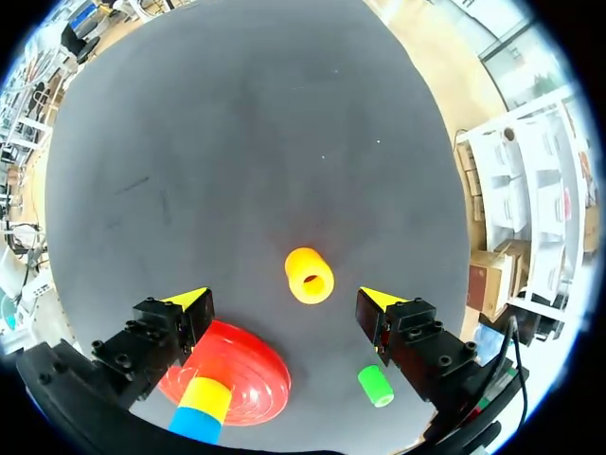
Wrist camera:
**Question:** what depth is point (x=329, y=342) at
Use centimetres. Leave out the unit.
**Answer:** 16.8

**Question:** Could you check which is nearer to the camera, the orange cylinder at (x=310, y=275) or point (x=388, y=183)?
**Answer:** orange cylinder at (x=310, y=275)

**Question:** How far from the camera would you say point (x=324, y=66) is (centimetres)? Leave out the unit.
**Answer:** 16.0

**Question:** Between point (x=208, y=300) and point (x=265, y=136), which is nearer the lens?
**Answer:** point (x=208, y=300)

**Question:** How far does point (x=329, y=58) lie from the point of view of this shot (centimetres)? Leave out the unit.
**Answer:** 15.9

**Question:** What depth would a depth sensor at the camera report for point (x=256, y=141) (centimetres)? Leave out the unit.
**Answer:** 16.1

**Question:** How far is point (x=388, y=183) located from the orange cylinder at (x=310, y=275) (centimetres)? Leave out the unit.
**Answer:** 11.3

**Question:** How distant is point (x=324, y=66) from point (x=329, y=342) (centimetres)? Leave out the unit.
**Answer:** 27.8

